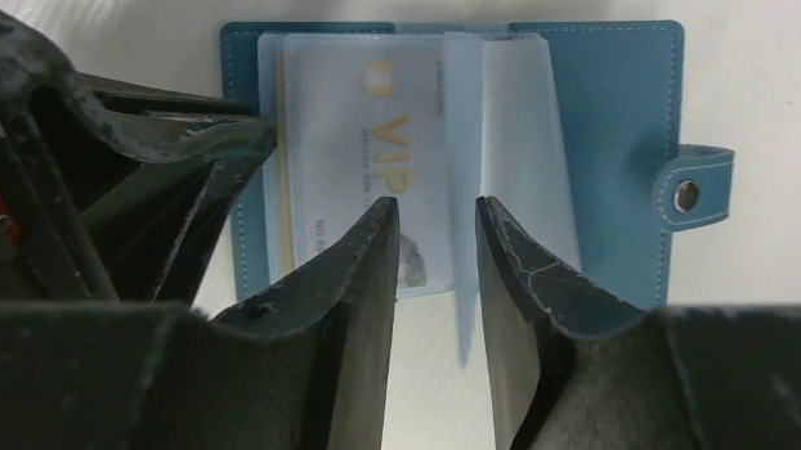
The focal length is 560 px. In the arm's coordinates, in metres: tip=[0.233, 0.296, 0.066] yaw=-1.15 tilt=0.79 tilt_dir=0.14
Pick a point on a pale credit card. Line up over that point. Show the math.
Pale credit card: at (375, 143)
Where the gripper would land: (404, 179)
Error right in the picture ~ -0.011 m
Error up in the picture ~ 0.013 m
Picture right, in the arm's axes = (cos(yaw), sin(yaw)) = (cos(-1.15), sin(-1.15)) = (0.408, -0.913)
Picture up, in the arm's axes = (-sin(yaw), cos(yaw)) = (0.913, 0.408)
Move = error right * picture right + error up * picture up = -0.011 * (0.408, -0.913) + 0.013 * (0.913, 0.408) = (0.007, 0.015) m
Goal = tip + move = (0.233, 0.296) + (0.007, 0.015) = (0.240, 0.311) m
Distance to move = sqrt(0.007**2 + 0.015**2) = 0.017 m
Lined up before moving (within 0.02 m)? 0.017 < 0.02, so yes
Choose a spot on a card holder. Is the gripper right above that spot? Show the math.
Card holder: at (620, 117)
Where the gripper would land: (404, 179)
Error right in the picture ~ 0.062 m
Error up in the picture ~ 0.021 m
Picture right, in the arm's axes = (cos(yaw), sin(yaw)) = (cos(-1.15), sin(-1.15)) = (0.408, -0.913)
Picture up, in the arm's axes = (-sin(yaw), cos(yaw)) = (0.913, 0.408)
Move = error right * picture right + error up * picture up = 0.062 * (0.408, -0.913) + 0.021 * (0.913, 0.408) = (0.044, -0.048) m
Goal = tip + move = (0.233, 0.296) + (0.044, -0.048) = (0.277, 0.248) m
Distance to move = sqrt(0.044**2 + (-0.048)**2) = 0.065 m
Lined up (within 0.02 m)? 0.065 >= 0.02, so no
